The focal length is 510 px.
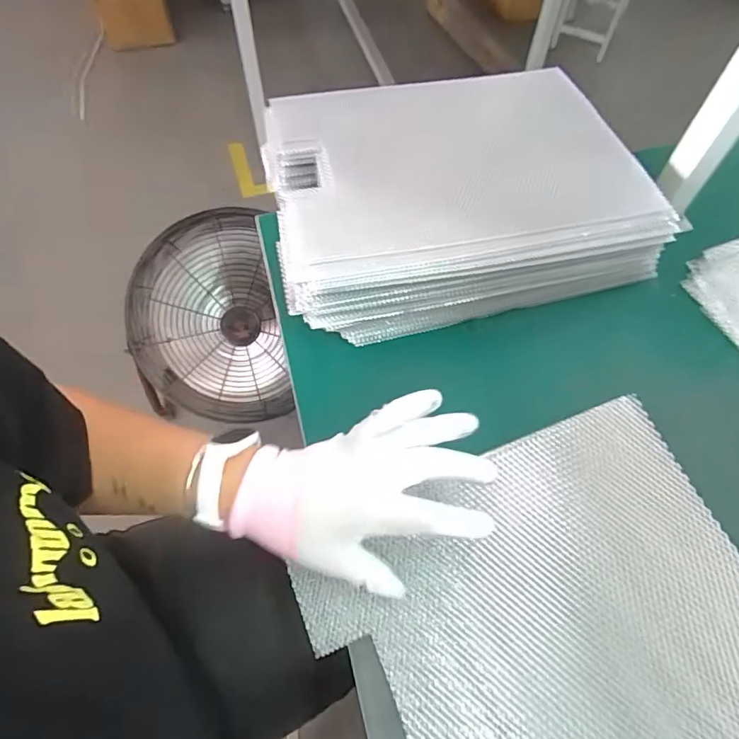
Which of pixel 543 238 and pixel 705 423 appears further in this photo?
pixel 705 423

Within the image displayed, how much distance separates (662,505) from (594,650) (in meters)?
0.13

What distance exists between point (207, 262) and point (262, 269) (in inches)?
4.41

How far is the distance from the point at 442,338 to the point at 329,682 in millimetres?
370

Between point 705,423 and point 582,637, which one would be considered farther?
point 705,423

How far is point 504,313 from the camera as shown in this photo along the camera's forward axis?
0.51 metres

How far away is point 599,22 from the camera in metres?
1.91

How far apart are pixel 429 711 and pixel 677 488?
0.861 ft

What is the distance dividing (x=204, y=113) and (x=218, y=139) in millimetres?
110

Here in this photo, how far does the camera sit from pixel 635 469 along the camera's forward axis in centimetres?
42.3

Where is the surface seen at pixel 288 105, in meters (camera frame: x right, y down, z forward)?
(-0.088, -0.286, 0.547)

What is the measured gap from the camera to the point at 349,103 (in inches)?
21.53

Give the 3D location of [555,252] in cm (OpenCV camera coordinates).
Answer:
(16.2, -10.2, 44.1)

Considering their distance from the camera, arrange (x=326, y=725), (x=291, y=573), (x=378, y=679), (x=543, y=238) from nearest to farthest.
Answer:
(x=378, y=679) → (x=291, y=573) → (x=543, y=238) → (x=326, y=725)

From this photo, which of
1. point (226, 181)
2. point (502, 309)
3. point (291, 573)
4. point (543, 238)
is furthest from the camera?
point (226, 181)

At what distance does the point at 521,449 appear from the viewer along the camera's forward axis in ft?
1.39

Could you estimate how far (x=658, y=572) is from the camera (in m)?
0.39

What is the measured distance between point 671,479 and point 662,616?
107 mm

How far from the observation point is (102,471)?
359 mm

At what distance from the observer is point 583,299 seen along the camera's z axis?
0.52 metres

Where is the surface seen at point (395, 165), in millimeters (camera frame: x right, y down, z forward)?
(29, -231, 571)

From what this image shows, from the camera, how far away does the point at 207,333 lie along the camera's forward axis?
3.329 ft

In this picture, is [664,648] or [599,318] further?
[599,318]
